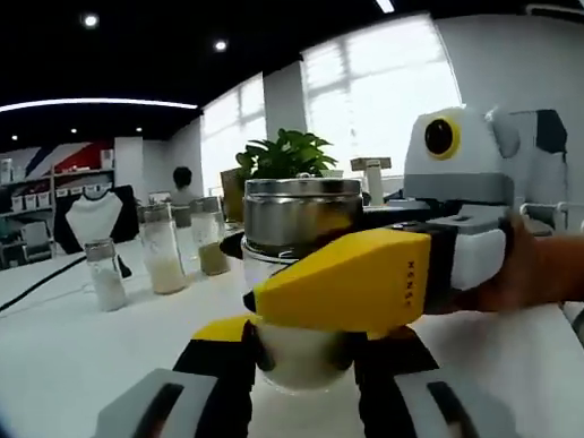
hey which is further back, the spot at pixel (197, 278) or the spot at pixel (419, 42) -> The spot at pixel (419, 42).
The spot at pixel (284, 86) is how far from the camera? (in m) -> 2.73m.
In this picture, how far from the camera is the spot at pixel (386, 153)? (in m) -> 2.16m.
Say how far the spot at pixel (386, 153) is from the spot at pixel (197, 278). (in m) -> 2.24m.
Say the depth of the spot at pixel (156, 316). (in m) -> 0.22m.
